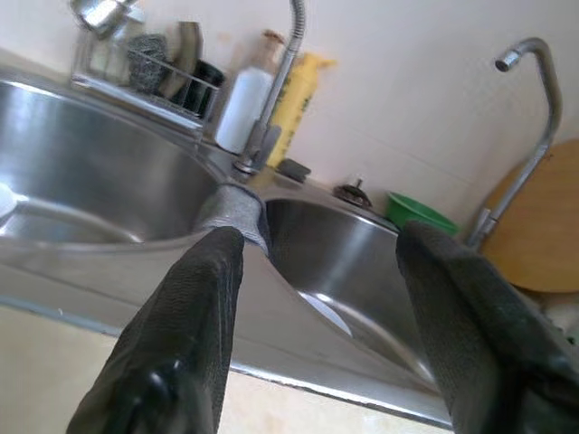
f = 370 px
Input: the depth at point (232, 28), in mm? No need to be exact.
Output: 565 millimeters.
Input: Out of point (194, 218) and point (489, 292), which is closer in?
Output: Point (489, 292), it seems.
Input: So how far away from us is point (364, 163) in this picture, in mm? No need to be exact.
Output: 671 millimeters.
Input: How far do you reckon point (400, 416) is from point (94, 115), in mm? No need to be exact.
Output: About 500 millimeters apart.
